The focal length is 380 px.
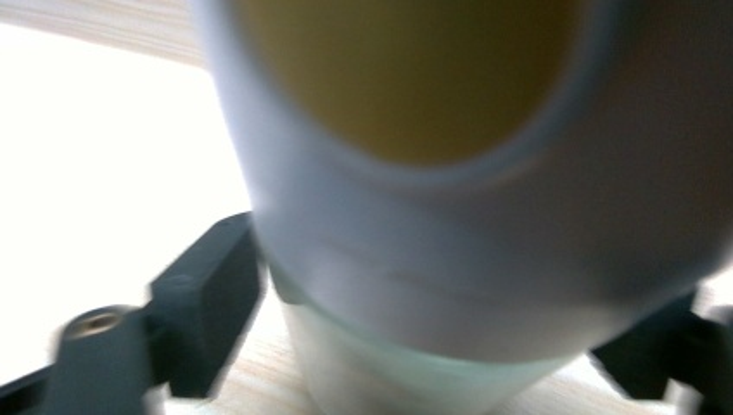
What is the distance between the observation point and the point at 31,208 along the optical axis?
184 millimetres

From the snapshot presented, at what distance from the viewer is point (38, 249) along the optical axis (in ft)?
0.56

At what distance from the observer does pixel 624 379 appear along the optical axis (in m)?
0.07

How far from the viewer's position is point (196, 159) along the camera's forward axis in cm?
21.1

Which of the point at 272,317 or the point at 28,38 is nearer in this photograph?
the point at 272,317

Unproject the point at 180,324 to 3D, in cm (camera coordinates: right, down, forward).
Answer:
(-3.2, 2.0, 6.5)

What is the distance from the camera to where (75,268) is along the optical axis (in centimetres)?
16.5

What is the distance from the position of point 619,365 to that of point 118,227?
20.1 cm

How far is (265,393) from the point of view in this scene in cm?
13.7

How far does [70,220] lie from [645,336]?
22.5cm

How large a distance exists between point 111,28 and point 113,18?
0.052ft

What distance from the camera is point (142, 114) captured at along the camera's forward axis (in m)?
0.23

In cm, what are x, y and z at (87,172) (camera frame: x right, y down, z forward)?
(-15.0, -1.9, 20.1)

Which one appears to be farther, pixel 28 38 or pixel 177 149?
pixel 28 38

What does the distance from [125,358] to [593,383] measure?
160 mm

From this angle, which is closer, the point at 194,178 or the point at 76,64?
the point at 194,178

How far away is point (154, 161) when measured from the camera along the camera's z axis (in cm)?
20.8
